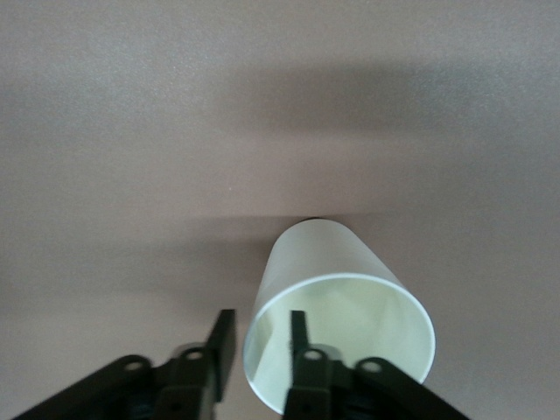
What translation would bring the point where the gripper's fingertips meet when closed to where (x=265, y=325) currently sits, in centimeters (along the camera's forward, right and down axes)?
(0.2, 0.2, -0.8)

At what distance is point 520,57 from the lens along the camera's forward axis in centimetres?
17.3

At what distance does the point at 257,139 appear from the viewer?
0.607 feet

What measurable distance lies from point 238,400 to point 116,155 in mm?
192

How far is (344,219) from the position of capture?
0.664 feet

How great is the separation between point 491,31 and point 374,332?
6.39 inches

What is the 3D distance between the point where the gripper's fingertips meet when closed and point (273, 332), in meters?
0.010

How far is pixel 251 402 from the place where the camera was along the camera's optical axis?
252mm

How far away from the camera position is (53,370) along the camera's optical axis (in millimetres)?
237

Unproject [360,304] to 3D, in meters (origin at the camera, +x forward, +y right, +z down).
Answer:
(0.194, 0.044, 0.052)

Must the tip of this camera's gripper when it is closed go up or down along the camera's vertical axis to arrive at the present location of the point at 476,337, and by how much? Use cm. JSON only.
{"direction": "down", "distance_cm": 2.4}

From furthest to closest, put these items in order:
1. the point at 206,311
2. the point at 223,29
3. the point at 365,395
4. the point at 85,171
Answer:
the point at 206,311 → the point at 85,171 → the point at 223,29 → the point at 365,395

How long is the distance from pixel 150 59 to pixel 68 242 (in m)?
0.119

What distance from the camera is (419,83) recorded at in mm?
177

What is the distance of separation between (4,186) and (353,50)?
0.675 ft

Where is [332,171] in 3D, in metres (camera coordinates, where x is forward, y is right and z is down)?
(0.192, 0.028, -0.024)

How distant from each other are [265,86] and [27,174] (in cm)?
14.2

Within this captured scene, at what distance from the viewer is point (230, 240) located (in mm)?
205

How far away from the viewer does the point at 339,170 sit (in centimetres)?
19.2

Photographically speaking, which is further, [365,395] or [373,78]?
[373,78]

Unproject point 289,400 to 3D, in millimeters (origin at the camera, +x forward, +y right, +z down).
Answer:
(88, 2, 49)

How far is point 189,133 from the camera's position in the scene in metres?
0.183

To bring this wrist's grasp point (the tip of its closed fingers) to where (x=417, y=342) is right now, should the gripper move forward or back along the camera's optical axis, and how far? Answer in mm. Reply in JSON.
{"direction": "back", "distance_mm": 24}

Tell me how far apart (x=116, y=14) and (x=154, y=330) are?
187 mm

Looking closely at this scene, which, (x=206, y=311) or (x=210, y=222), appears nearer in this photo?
(x=210, y=222)

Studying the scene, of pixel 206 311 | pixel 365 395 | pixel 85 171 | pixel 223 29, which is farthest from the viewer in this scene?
pixel 206 311
